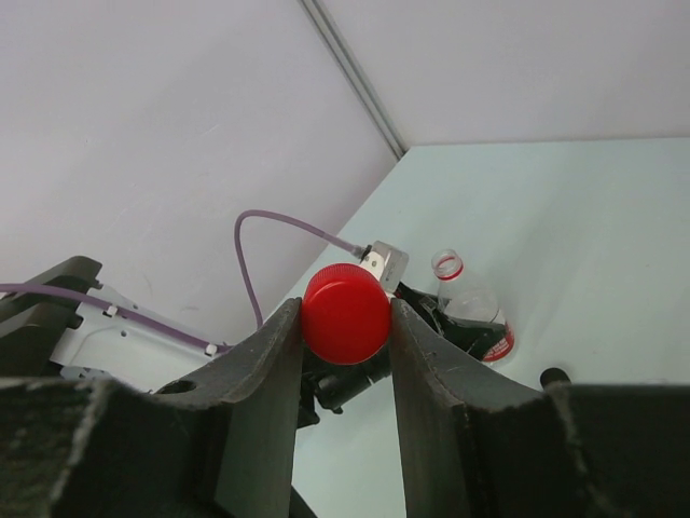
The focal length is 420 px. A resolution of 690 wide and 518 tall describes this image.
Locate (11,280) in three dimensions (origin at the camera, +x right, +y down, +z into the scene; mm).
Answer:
(-531, 29, 653)

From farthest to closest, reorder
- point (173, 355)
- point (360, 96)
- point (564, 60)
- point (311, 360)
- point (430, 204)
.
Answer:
1. point (360, 96)
2. point (430, 204)
3. point (564, 60)
4. point (311, 360)
5. point (173, 355)

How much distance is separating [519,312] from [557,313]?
0.157 feet

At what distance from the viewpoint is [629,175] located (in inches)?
23.64

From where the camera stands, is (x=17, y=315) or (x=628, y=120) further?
(x=628, y=120)

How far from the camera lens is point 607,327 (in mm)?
472

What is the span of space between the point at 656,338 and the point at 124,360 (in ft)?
1.71

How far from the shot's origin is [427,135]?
95.7cm

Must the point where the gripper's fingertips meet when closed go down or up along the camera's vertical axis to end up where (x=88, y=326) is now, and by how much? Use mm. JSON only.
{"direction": "down", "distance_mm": 36}

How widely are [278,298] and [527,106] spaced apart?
624 millimetres

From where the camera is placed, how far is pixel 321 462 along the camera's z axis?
1.857ft

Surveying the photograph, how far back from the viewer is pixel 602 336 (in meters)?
0.47

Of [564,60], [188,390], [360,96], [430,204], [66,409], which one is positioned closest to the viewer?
[66,409]

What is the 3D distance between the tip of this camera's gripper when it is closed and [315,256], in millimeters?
830

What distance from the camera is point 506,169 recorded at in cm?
76.2

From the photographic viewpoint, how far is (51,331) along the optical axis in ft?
1.05

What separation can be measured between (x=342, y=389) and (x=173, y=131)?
1.889 ft

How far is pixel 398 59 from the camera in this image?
0.84 m

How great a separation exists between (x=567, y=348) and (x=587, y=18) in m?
0.44

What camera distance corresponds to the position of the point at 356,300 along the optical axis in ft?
0.43

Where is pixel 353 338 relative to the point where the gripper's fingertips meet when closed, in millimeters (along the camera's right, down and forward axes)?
(2, 7, -15)

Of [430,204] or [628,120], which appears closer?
[628,120]

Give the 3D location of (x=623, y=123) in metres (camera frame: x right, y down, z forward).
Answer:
(0.424, -0.214, 0.645)

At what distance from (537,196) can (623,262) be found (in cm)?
19.4

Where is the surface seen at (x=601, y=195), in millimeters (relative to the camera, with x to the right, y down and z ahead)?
(363, -95, 603)

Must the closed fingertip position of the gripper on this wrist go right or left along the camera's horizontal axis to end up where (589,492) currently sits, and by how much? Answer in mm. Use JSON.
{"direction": "right", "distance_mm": 20}

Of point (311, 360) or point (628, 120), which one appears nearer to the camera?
point (311, 360)
